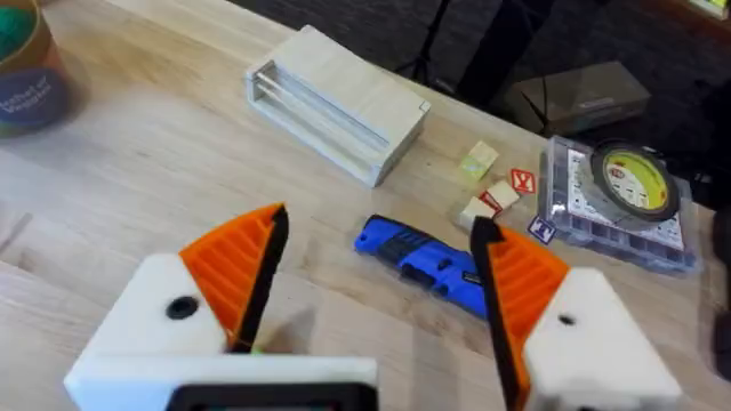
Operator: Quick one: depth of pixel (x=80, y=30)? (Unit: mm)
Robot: 501 mm or so.
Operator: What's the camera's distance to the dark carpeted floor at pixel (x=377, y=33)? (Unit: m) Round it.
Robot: Maybe 1.93 m.
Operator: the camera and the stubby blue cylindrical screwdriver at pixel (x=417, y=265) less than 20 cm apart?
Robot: nope
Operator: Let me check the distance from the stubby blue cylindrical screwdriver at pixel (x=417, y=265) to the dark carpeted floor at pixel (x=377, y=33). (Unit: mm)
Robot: That's roughly 1739 mm.
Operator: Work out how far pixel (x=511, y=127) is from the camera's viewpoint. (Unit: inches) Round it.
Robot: Somewhere near 22 in.
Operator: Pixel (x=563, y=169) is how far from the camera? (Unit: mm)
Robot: Looks like 509 mm.
